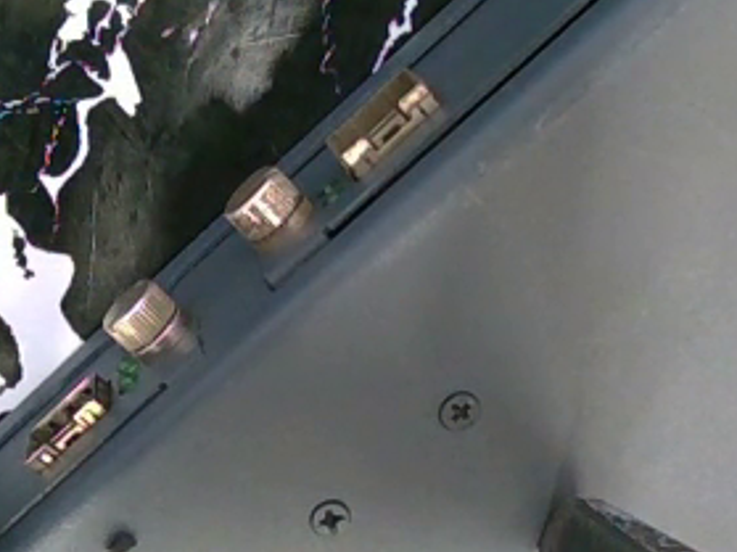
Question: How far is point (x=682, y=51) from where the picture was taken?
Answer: It's roughly 5.1 inches from the lens.

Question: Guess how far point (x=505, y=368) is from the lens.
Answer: Somewhere near 5.5 inches.

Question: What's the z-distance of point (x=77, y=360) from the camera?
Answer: Close to 6.6 inches.

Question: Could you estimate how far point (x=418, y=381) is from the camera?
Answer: The camera is 5.4 inches from point (x=418, y=381).

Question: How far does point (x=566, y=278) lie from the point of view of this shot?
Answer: It's 5.4 inches away.

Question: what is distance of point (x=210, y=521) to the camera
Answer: About 5.5 inches from the camera.

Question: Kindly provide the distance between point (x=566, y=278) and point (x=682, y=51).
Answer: About 1.2 inches, straight-line.

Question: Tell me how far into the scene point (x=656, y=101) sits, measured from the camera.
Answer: It's roughly 5.2 inches from the lens.

